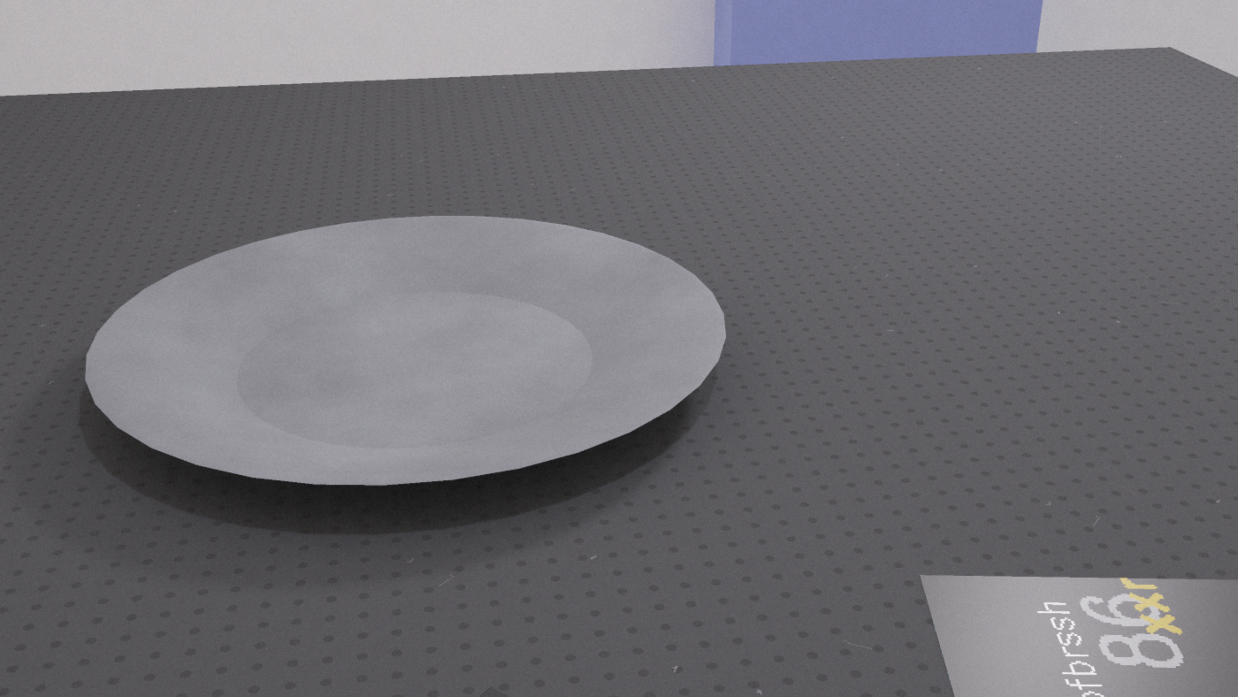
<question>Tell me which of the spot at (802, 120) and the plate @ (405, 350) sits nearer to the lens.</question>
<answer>The plate @ (405, 350)</answer>
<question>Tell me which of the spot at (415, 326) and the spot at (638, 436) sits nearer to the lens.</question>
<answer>The spot at (638, 436)</answer>
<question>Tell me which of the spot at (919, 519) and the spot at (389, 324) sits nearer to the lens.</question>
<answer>The spot at (919, 519)</answer>
